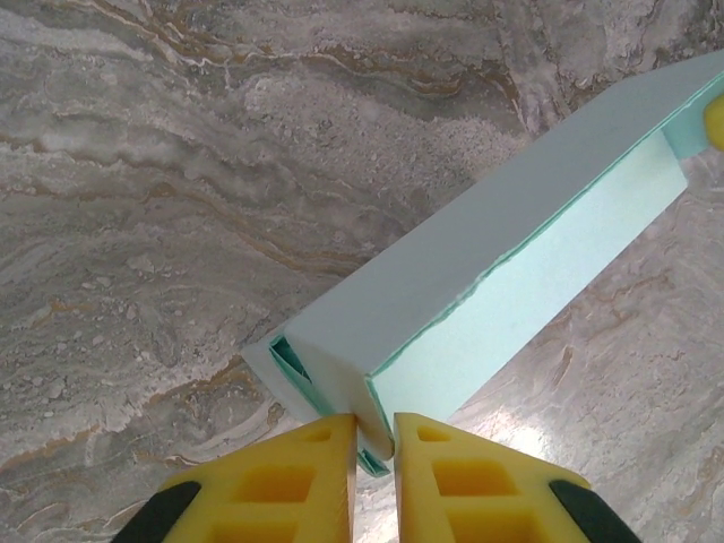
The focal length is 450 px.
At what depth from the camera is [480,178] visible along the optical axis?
25.4 centimetres

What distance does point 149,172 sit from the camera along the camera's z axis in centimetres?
19.7

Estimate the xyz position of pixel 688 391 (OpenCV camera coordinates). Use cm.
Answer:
(20.1, 7.5, 27.5)

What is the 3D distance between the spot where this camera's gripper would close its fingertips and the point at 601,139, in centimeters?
10.5

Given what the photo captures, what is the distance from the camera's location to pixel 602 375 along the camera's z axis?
25.6cm

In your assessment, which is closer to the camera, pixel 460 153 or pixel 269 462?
pixel 269 462

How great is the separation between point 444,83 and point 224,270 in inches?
6.53

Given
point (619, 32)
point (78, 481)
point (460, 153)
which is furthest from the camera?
point (619, 32)

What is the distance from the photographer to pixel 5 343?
6.61 inches

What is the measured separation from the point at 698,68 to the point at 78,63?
245mm

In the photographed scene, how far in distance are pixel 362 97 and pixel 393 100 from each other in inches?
0.70

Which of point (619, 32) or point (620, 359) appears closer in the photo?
point (620, 359)

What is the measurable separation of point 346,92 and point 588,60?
0.183 metres

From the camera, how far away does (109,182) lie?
19.0 centimetres

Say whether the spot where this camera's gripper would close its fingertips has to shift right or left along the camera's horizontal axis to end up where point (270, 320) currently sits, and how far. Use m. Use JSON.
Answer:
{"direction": "left", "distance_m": 0.045}

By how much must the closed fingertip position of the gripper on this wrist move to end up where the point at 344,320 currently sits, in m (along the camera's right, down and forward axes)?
(-0.006, -0.024, 0.005)

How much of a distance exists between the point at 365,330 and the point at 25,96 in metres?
0.193

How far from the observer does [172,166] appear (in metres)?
0.200

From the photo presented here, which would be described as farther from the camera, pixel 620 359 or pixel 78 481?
pixel 620 359

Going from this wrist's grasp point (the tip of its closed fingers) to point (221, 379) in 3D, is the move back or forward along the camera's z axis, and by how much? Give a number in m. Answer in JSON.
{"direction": "forward", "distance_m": 0.097}

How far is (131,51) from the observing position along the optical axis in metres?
0.204

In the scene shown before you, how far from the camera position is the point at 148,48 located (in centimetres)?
20.7

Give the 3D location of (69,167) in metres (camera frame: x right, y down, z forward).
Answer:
(-0.126, -0.044, 0.186)

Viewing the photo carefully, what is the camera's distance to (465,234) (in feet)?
0.365

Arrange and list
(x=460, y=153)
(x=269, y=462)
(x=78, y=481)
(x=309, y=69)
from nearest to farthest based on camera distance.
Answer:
(x=269, y=462), (x=78, y=481), (x=309, y=69), (x=460, y=153)

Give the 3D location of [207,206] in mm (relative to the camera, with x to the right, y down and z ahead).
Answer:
(-73, -30, 202)

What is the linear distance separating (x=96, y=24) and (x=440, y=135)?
0.177 m
